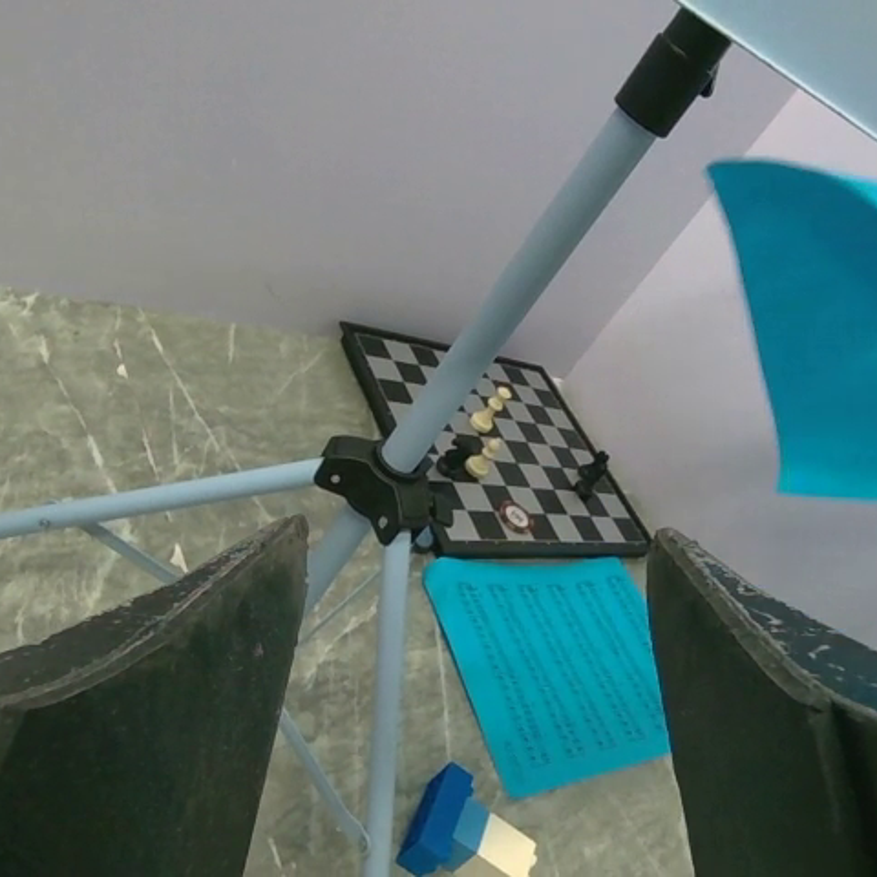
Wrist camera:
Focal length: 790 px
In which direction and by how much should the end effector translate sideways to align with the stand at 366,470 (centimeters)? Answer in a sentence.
The left/right displacement of the stand at 366,470 relative to the tool tip is 6.3 centimeters to the left.
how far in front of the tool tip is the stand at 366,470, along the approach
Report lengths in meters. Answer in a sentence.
Ignoring sideways offset, the stand at 366,470 is ahead of the fingertips along the approach axis by 0.148 meters.
